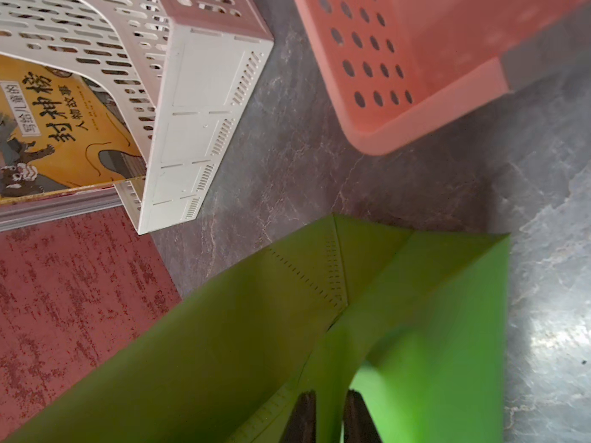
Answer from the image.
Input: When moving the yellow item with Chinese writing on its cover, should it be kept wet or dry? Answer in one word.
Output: Dry
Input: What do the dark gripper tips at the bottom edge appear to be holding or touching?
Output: The green folded, bag-like object
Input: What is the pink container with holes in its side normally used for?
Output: Holding or storing things
Input: Should the hand be moved left or right to match up with the yellow picture book near (x=19, y=129)? Format: JSON
Output: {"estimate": "left"}
